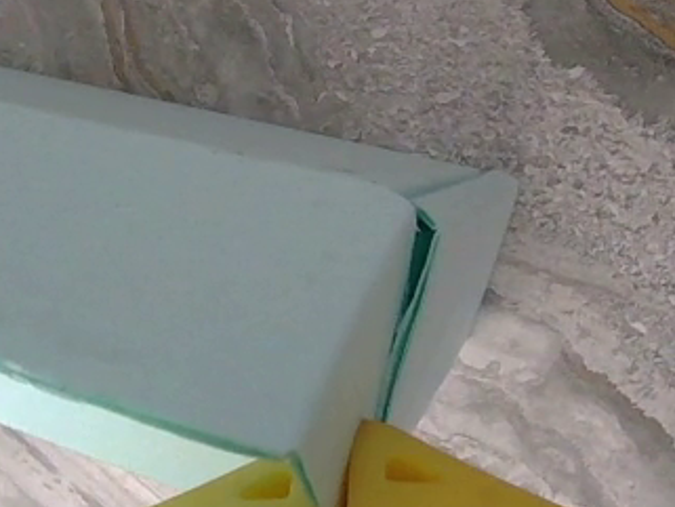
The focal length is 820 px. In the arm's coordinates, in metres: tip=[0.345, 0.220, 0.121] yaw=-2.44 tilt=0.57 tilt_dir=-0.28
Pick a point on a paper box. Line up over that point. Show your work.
Paper box: at (179, 293)
Going straight down, the gripper lands at: (486, 329)
Gap right in the image ≈ -0.016 m
Gap up in the image ≈ 0.021 m
Image right, in the arm's axes = (cos(yaw), sin(yaw)) = (cos(-2.44), sin(-2.44)) = (-0.764, -0.645)
Image up, in the arm's axes = (-sin(yaw), cos(yaw)) = (0.645, -0.764)
Move = gap right × image right + gap up × image up = -0.016 × (-0.764, -0.645) + 0.021 × (0.645, -0.764) = (0.026, -0.006) m
Goal = tip + move = (0.345, 0.220) + (0.026, -0.006) = (0.371, 0.214) m
Length of the move = √(0.026² + (-0.006)²) = 0.027 m
Already lined up (within 0.02 m)? 0.027 ≥ 0.02, so no
